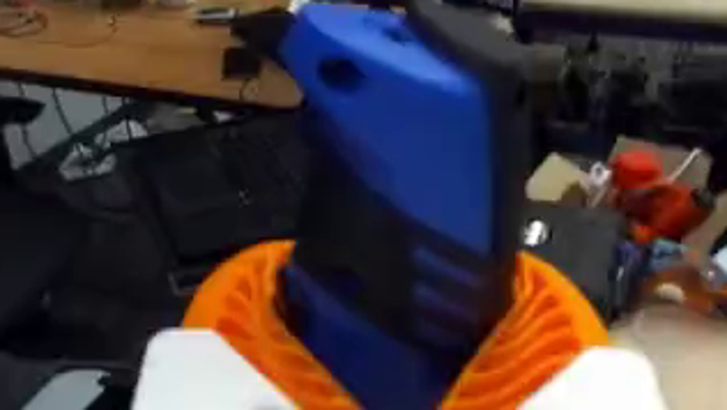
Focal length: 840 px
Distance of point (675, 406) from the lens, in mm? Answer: Around 744 millimeters.
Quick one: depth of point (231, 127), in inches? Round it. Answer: Around 47 inches.
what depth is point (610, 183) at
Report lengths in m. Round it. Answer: Around 1.23 meters.
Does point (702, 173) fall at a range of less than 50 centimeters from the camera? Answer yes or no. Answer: No.
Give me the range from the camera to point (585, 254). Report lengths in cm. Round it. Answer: Around 85 centimeters.
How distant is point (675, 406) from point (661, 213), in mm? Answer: Around 474 millimeters.
